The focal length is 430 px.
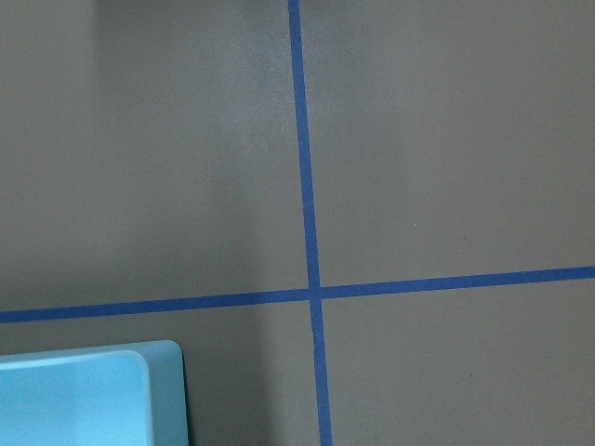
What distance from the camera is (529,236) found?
0.38 metres

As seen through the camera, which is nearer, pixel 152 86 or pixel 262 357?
pixel 262 357

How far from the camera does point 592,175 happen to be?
0.39 m

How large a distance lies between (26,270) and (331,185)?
286 millimetres

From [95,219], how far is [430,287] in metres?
0.31

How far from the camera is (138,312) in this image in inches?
15.00

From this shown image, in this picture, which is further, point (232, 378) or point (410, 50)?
point (410, 50)

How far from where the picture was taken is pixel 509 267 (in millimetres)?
379

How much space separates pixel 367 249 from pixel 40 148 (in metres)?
0.32

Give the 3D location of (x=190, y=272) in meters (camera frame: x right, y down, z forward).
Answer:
(-0.096, 0.046, 0.384)

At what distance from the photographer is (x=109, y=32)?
40.8 centimetres

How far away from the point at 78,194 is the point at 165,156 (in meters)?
0.09

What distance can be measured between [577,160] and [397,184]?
16.5 centimetres

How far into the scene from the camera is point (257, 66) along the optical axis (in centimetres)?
40.2

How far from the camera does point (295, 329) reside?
37.7cm

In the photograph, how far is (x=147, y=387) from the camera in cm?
27.2

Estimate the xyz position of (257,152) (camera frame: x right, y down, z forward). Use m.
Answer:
(-0.037, -0.063, 0.394)

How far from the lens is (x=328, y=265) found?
15.05 inches

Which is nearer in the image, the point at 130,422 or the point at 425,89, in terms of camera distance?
the point at 130,422

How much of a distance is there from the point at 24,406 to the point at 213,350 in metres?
0.17

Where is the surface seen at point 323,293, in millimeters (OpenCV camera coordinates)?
(22, 64, 380)
